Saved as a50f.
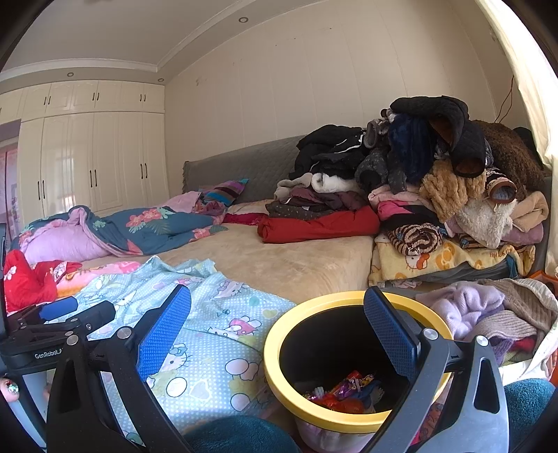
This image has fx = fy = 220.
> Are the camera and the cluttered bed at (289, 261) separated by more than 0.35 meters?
Yep.
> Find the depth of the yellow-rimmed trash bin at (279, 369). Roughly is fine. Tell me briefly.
Estimated at 0.2 meters.
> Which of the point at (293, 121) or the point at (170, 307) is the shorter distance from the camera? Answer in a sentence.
The point at (170, 307) is closer to the camera.
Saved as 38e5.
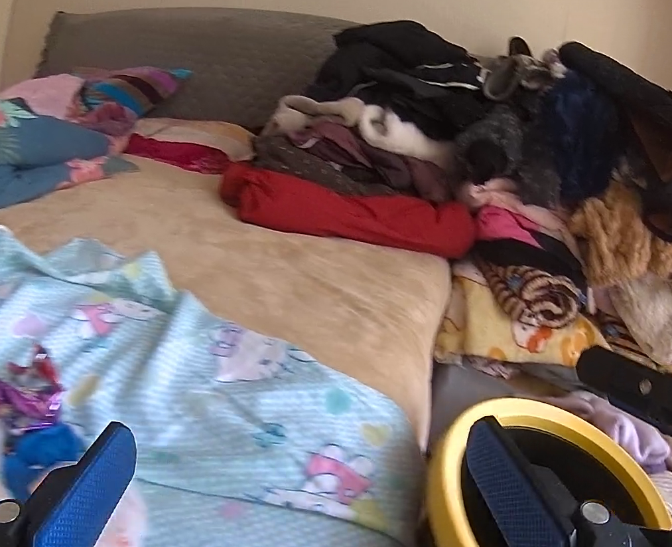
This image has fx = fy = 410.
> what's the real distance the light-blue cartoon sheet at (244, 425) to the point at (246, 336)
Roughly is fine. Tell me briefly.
Looks like 0.1 meters.
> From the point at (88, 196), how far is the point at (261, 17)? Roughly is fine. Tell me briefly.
approx 1.1 meters
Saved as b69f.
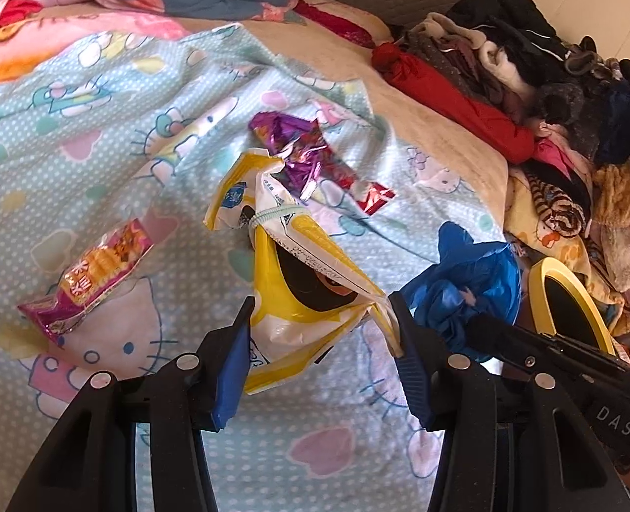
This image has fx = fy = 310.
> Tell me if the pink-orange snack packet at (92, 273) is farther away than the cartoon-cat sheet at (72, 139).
Nope.
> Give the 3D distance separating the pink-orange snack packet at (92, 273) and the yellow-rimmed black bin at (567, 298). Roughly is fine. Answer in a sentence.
It comes to 0.6 meters.
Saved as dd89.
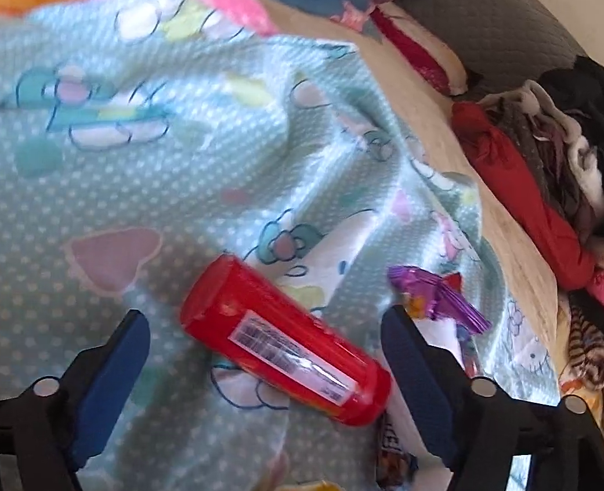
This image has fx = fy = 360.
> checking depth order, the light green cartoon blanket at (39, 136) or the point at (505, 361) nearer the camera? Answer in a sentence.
The closer one is the light green cartoon blanket at (39, 136).
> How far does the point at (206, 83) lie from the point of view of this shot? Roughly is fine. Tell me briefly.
Somewhere near 0.2 meters.
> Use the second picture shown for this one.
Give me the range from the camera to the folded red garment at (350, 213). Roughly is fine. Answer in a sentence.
The camera is 0.8 meters from the folded red garment at (350, 213).
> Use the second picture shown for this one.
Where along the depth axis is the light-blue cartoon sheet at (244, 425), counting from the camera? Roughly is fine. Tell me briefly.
About 0.3 meters.
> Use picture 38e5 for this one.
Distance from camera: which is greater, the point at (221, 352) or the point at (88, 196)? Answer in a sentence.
I'd go with the point at (88, 196).
